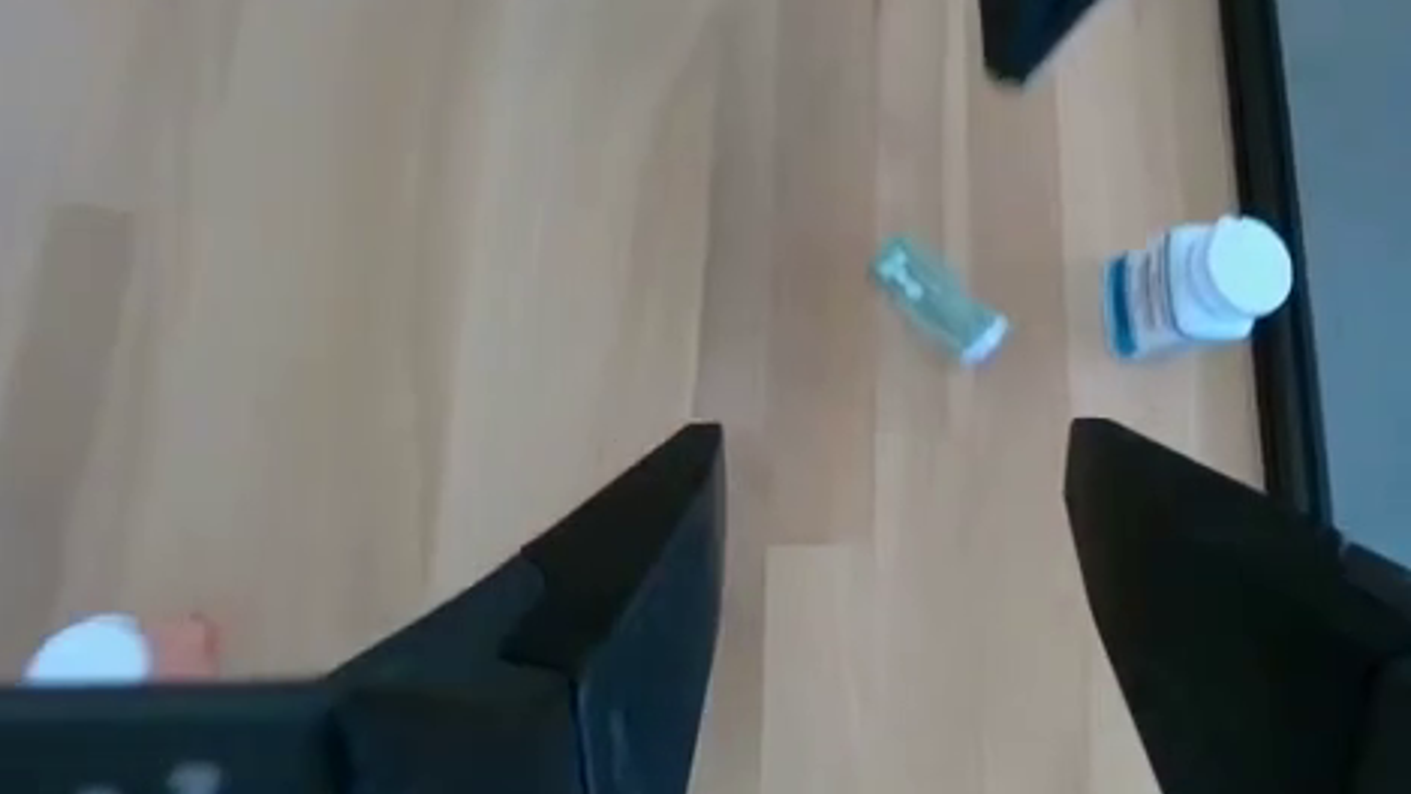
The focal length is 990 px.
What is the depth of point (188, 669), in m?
0.310
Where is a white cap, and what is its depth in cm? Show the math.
Pixel: (1247, 260)
Edges: (1213, 231), (1284, 301)
Size in pixels = √((1284 − 1213)² + (301 − 231)²) = 100 px
Real size ≈ 3.9 cm
Depth = focal length × real size ÷ size in pixels = 990 × 3.9 ÷ 100 = 38.6 cm
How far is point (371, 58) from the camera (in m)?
0.369
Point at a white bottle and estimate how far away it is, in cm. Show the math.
Pixel: (1192, 290)
Edges: (1109, 302), (1289, 267)
Size in pixels = √((1289 − 1109)² + (302 − 267)²) = 183 px
Real size ≈ 8.1 cm
Depth = focal length × real size ÷ size in pixels = 990 × 8.1 ÷ 183 = 43.8 cm
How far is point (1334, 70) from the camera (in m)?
1.642
